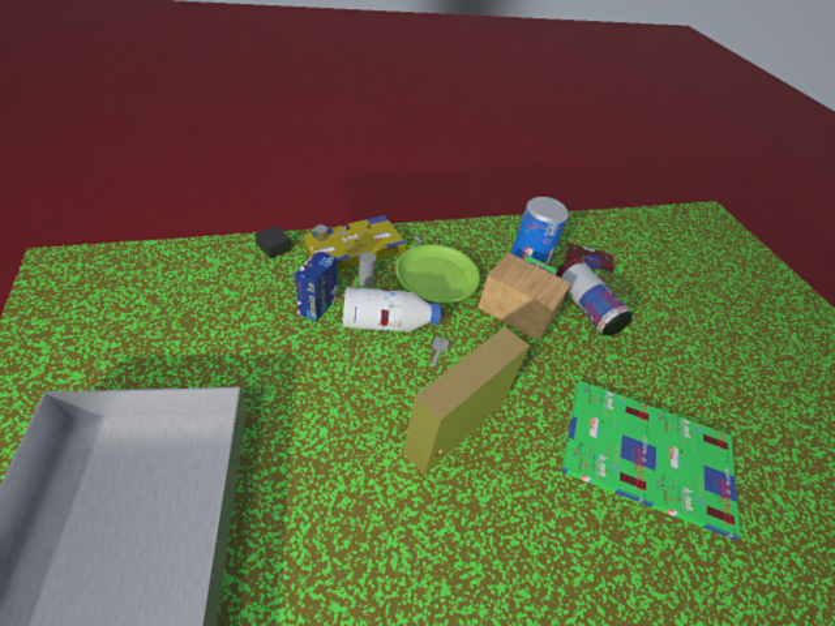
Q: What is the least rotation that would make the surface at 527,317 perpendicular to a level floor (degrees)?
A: 0
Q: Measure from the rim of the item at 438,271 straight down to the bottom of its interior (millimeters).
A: 13
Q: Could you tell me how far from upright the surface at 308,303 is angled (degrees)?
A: 0
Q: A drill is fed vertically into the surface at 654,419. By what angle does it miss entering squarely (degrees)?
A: 0
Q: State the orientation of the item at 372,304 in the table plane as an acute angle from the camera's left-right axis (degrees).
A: 0
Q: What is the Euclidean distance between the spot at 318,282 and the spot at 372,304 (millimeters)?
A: 78
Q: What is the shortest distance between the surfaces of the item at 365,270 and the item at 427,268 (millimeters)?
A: 36
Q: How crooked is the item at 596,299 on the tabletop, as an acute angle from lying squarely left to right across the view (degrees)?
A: 66
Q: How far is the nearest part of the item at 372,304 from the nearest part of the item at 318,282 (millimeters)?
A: 21
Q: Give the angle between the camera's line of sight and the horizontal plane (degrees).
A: 47
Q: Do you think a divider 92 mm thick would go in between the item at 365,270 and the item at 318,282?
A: No.
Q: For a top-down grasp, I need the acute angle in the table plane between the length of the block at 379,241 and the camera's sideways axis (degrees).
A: 29
